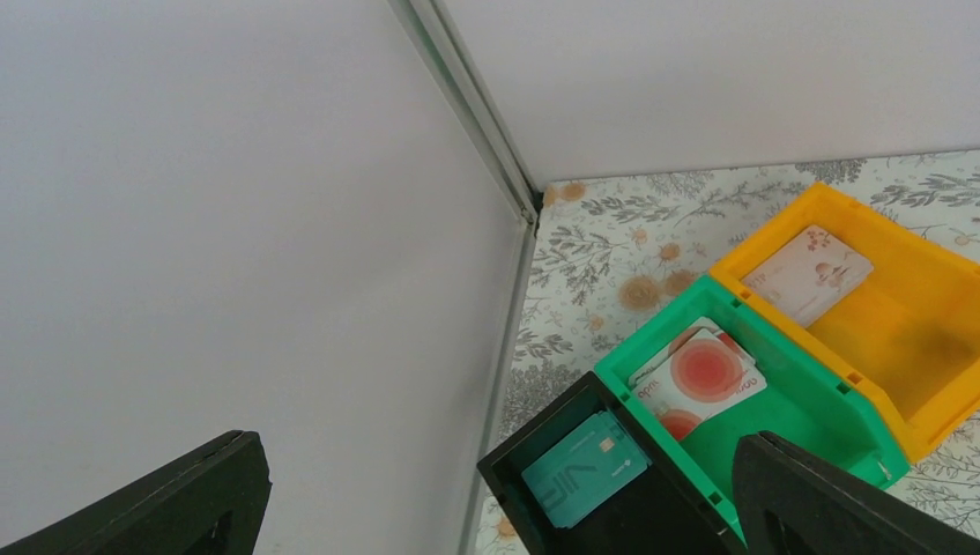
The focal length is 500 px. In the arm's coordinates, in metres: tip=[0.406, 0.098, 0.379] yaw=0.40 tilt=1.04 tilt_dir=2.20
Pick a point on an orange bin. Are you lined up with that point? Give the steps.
Orange bin: at (896, 335)
Spot straight below the gripper: below the image
Error right in the image ≈ 0.200 m
Error up in the image ≈ 0.149 m
Image right, in the arm's axes = (cos(yaw), sin(yaw)) = (cos(0.40), sin(0.40)) = (0.921, 0.389)
Image up, in the arm's axes = (-sin(yaw), cos(yaw)) = (-0.389, 0.921)
Move = error right * image right + error up * image up = 0.200 * (0.921, 0.389) + 0.149 * (-0.389, 0.921) = (0.126, 0.215) m
Target = tip + move = (0.406, 0.098) + (0.126, 0.215) = (0.532, 0.313) m
Distance to move = sqrt(0.126^2 + 0.215^2) = 0.249 m
Lined up (within 0.02 m)? 0.249 >= 0.02, so no
